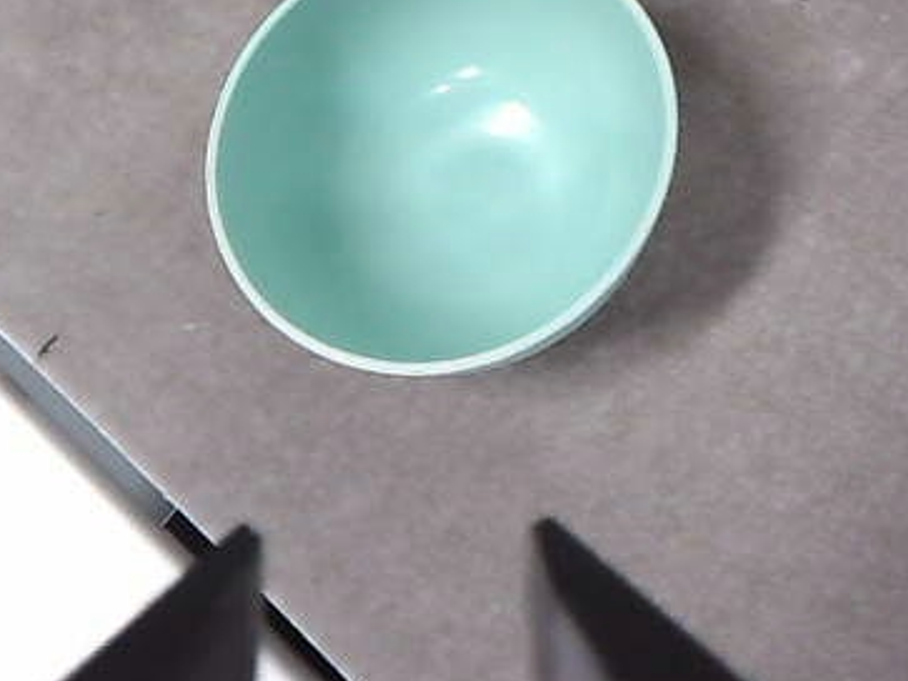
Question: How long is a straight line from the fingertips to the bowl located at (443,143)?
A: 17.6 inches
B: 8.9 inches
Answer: B

